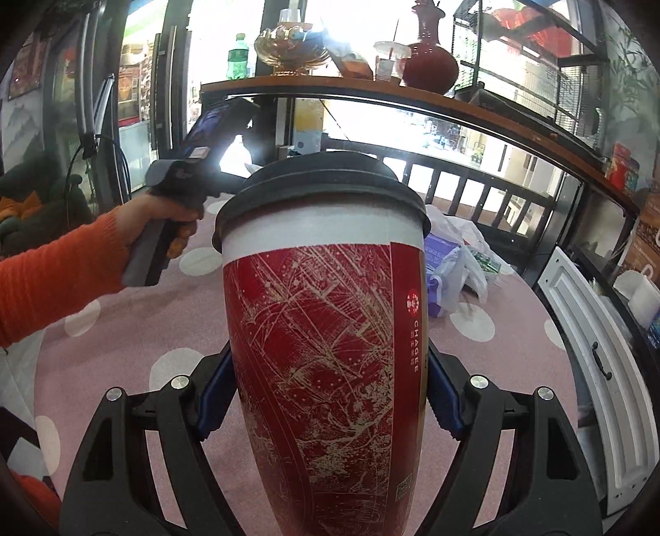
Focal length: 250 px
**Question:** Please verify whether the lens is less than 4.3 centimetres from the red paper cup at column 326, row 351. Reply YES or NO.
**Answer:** NO

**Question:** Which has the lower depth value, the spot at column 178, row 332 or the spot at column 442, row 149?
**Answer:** The spot at column 178, row 332

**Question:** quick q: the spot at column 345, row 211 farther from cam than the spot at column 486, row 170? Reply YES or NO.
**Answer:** NO

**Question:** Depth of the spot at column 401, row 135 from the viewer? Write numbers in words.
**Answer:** One hundred seven centimetres

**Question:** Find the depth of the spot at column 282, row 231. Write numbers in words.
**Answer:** Seven centimetres

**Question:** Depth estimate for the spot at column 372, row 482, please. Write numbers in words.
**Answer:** Six centimetres

